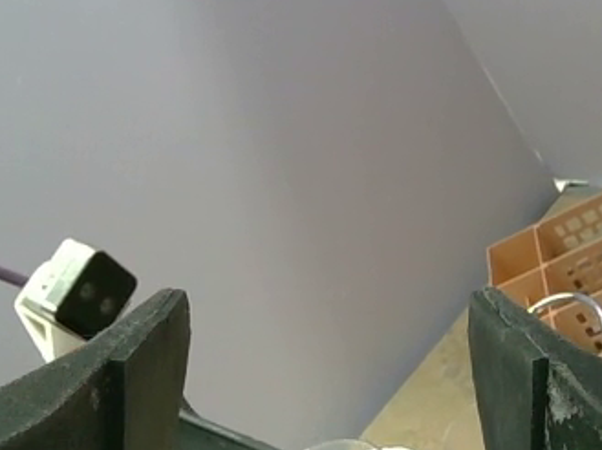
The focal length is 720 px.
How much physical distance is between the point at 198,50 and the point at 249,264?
0.833 feet

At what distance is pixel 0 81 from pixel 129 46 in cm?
13.6

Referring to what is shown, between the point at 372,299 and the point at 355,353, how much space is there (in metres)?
0.07

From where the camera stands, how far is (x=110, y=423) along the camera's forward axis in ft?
0.32

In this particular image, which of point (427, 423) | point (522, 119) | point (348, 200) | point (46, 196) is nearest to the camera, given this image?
point (46, 196)

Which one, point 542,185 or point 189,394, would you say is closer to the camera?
point 189,394

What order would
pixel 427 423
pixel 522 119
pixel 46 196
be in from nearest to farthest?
pixel 46 196, pixel 427 423, pixel 522 119

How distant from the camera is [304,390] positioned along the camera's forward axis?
2.958 ft

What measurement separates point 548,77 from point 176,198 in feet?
1.62

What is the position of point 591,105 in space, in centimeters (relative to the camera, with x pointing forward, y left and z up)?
(89.2, -36.8, 15.2)

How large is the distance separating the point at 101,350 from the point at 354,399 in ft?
2.80

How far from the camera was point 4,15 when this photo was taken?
0.74m

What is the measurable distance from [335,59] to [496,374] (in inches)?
31.68

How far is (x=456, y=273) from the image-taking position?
0.99 metres

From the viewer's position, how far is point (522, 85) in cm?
96.0

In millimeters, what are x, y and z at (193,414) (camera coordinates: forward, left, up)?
(315, 47, -83)

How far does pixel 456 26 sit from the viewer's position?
96.6 cm

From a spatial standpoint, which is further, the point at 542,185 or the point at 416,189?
the point at 542,185

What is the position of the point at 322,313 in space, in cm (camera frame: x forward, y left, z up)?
(90.5, -2.8, -11.1)

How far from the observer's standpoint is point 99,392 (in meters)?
0.10

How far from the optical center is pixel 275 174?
867 millimetres

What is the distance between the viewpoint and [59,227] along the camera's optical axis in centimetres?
77.0

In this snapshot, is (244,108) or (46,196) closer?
(46,196)
